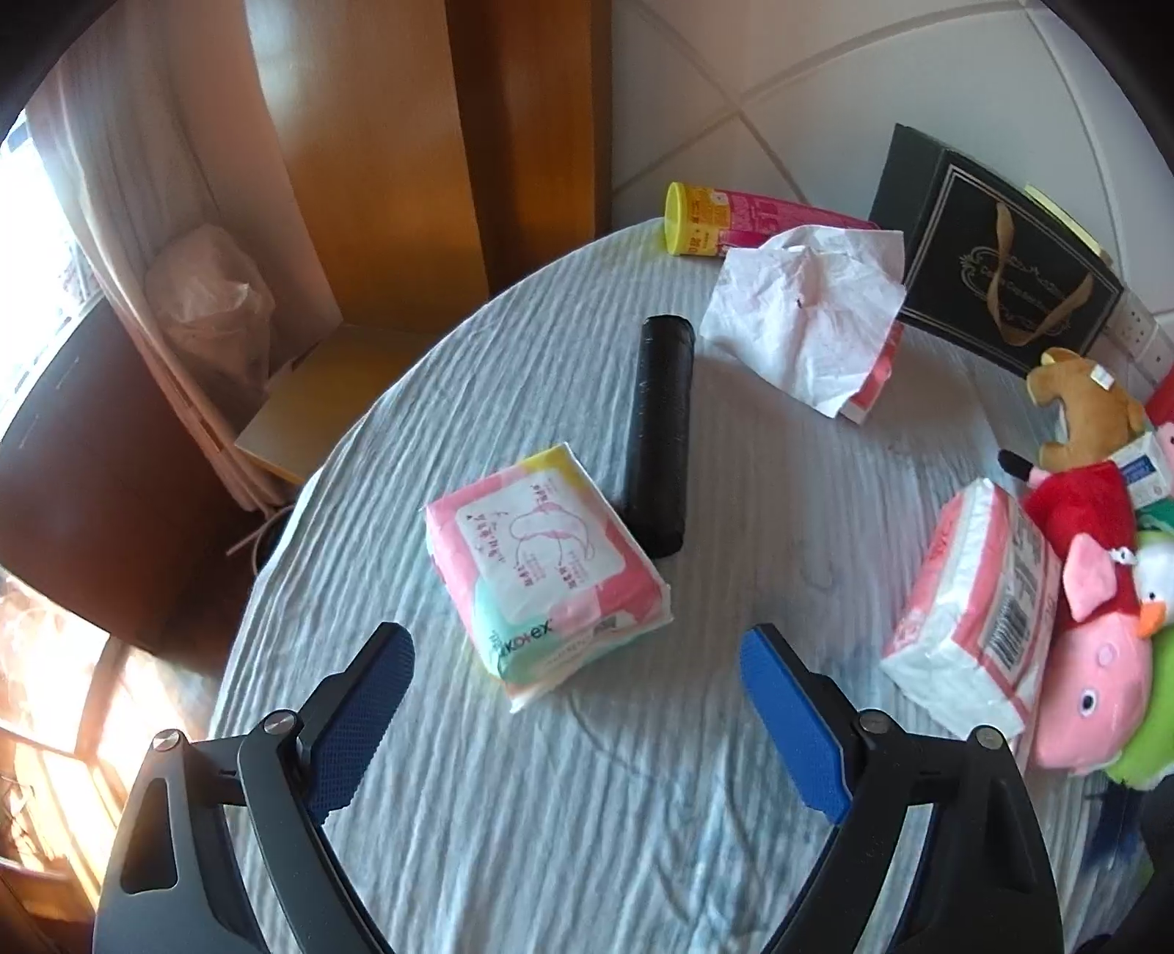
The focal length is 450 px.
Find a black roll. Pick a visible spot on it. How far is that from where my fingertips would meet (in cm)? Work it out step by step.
Where the fingertips would meet: pixel (577, 619), depth ≈ 13.1 cm
Black roll: pixel (659, 434), depth ≈ 21.1 cm
Ahead = object depth − fingertip depth = 21.1 − 13.1 = 8.0 cm
Right of the fingertips ≈ 3.9 cm
Down from the fingertips ≈ -6.7 cm
Total distance = √(ahead² + right² + down²) = √(8.0² + 3.9² + (-6.7)²) = 11.1 cm
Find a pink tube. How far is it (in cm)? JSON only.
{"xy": [749, 221], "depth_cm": 30.6}
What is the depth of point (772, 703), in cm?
9.1
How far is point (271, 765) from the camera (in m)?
0.053
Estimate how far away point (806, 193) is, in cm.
37.7
